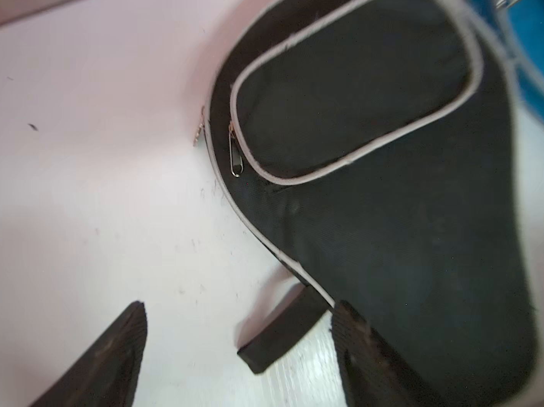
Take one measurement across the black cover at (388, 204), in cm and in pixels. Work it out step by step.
Physical size ≈ 17.7 cm
Endpoints: (317, 282), (504, 78)
Size in pixels = √((504 − 317)² + (282 − 78)²) = 277 px
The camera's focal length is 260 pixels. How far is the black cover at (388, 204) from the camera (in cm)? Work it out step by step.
Depth = focal length × physical size ÷ size in pixels = 260 × 17.7 ÷ 277 = 16.6 cm
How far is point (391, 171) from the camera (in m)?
0.171
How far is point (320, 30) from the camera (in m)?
0.167
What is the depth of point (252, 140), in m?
0.172
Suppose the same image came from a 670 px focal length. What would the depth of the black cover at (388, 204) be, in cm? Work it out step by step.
Depth = focal length × physical size ÷ size in pixels = 670 × 17.7 ÷ 277 = 42.8 cm
